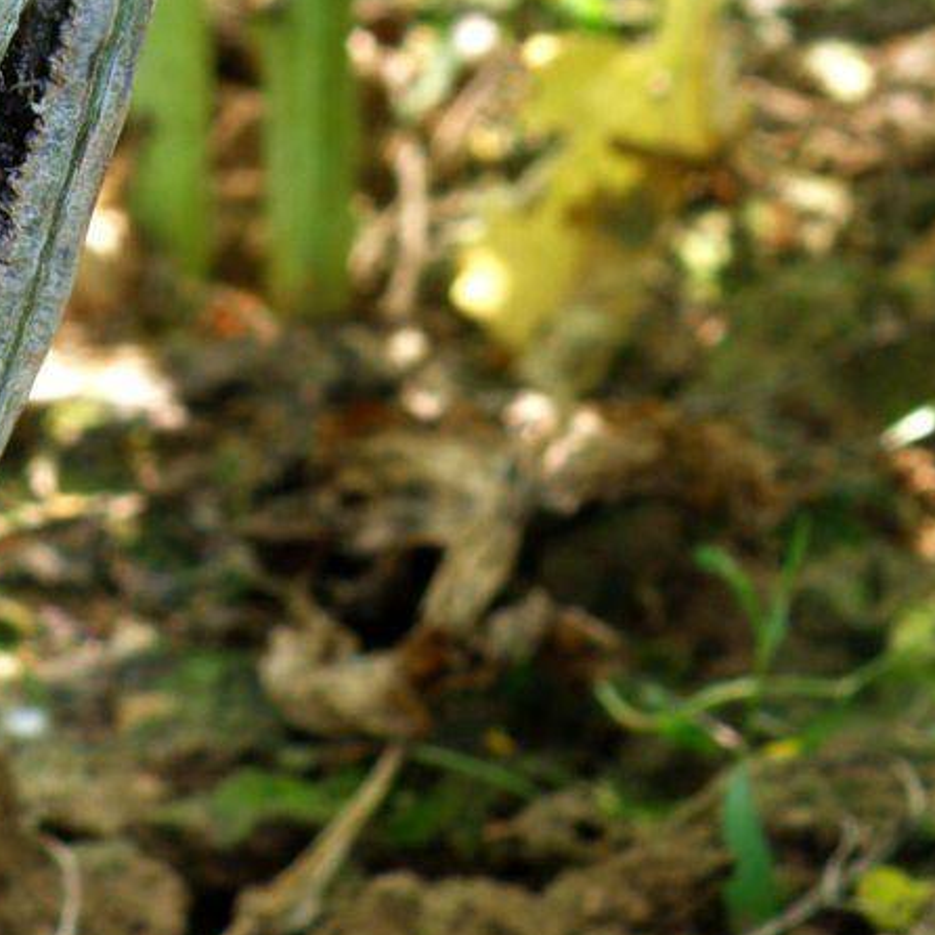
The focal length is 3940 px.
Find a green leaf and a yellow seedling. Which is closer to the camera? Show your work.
Green leaf: at (747, 856), depth ≈ 34.4 cm
Yellow seedling: at (663, 66), depth ≈ 45.6 cm
Comparison: 34.4 < 45.6
Closer: green leaf
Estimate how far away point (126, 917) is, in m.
0.361
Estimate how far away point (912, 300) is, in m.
0.453
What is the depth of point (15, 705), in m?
0.398
